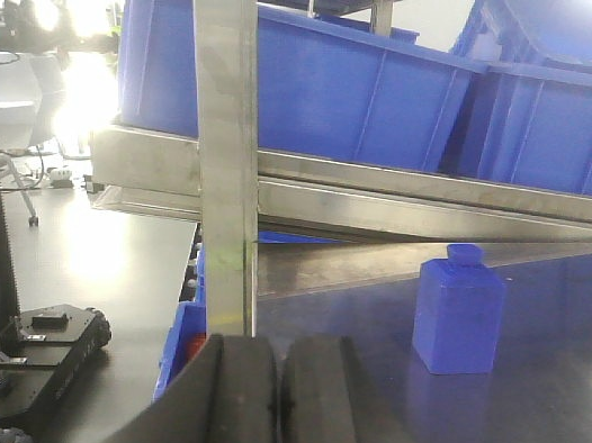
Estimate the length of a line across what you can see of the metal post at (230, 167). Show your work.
Physical size ≈ 6.1 cm
Opposite edges: (200, 167), (255, 167)
Size in the image = 255 - 200 = 55 px
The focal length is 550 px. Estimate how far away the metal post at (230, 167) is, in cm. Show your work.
Depth = focal length × physical size / size in the image = 550 × 6.1 / 55 = 61.0 cm
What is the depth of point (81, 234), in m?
3.114
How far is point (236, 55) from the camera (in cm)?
57.5
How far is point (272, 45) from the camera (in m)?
0.684
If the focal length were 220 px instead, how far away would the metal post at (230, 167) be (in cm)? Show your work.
Depth = focal length × physical size / size in the image = 220 × 6.1 / 55 = 24.4 cm
